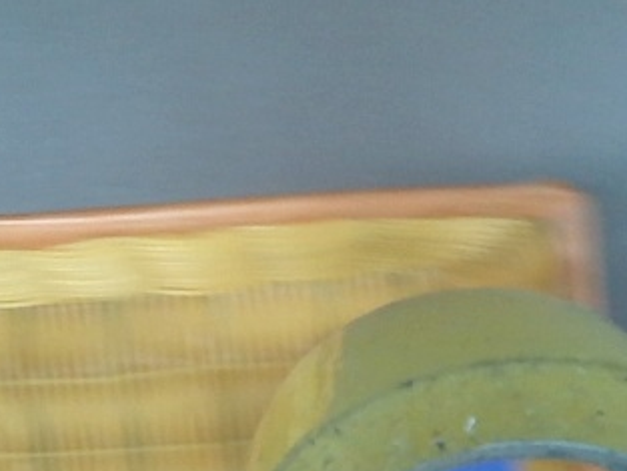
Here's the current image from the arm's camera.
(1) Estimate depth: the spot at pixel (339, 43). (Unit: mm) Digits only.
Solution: 336
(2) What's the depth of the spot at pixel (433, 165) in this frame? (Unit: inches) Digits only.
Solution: 13.4
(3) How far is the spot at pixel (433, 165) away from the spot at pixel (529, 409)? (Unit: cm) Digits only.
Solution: 23.2
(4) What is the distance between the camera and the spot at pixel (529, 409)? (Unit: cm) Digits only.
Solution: 11.6
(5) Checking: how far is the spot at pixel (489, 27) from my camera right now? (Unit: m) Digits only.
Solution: 0.338
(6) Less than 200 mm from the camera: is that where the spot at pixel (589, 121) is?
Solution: no
